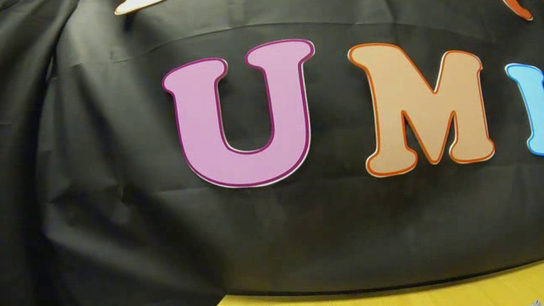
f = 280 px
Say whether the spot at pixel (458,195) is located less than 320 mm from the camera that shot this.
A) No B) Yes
A) No
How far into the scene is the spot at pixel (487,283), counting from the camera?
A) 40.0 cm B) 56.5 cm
A) 40.0 cm
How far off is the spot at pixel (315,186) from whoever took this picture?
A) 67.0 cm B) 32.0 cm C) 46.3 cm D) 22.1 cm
C) 46.3 cm
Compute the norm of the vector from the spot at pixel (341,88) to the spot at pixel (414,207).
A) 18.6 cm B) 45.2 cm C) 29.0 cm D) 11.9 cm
C) 29.0 cm
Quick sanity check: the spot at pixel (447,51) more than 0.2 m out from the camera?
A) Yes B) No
A) Yes
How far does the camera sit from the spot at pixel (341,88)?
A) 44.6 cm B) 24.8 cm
A) 44.6 cm
